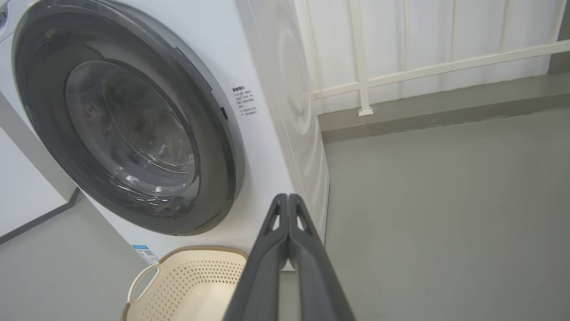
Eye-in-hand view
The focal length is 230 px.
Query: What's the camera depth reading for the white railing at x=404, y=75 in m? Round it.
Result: 1.01 m
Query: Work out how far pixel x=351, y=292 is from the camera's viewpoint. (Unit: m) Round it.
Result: 0.51 m
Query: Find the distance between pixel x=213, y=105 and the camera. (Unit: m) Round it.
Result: 0.33 m
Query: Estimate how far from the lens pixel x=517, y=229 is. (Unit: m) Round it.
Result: 0.52 m
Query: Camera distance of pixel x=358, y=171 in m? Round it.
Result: 0.90 m
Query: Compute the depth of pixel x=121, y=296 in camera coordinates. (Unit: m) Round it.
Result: 0.67 m
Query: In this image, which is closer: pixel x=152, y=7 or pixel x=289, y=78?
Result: pixel x=152, y=7
